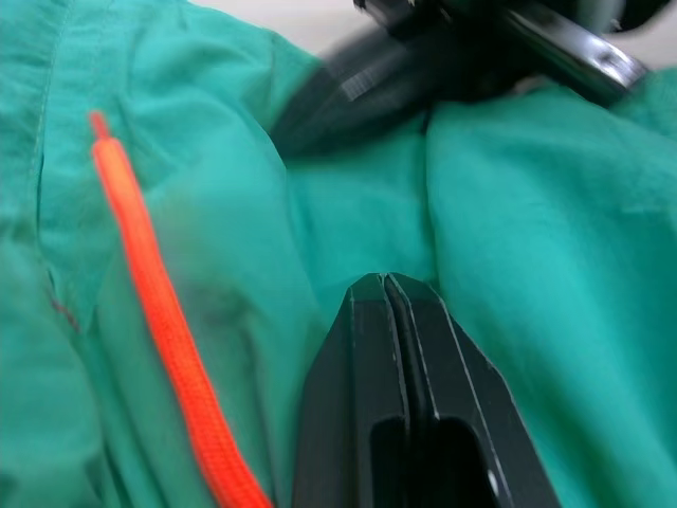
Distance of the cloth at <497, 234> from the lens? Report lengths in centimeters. The cloth at <497, 234> sits about 9 centimeters away.
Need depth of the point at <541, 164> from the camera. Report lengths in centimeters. It's about 11 centimeters away.
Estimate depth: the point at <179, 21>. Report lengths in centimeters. That's 15 centimeters.
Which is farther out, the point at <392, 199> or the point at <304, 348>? The farther one is the point at <392, 199>.
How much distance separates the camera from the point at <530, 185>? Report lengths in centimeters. I'd estimate 10 centimeters.
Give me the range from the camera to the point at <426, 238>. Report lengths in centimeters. Maybe 10 centimeters.
